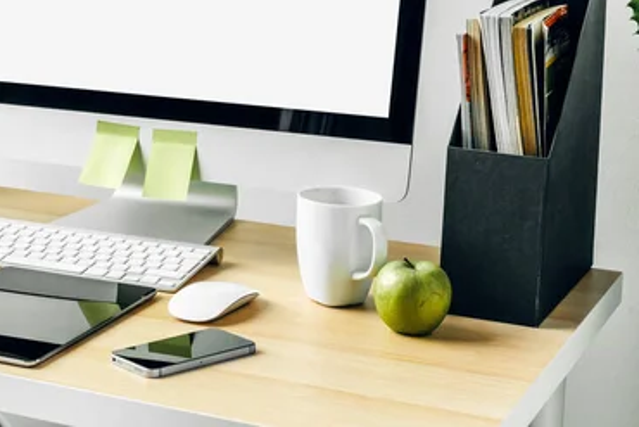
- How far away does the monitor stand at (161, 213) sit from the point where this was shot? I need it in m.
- The camera is 2.158 m from the monitor stand at (161, 213).
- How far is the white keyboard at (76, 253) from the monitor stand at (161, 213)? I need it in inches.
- About 6.6 in.
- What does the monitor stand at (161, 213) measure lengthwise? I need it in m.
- I'd guess 0.198 m.
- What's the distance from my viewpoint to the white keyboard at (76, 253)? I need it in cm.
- Estimated at 201.9 cm.
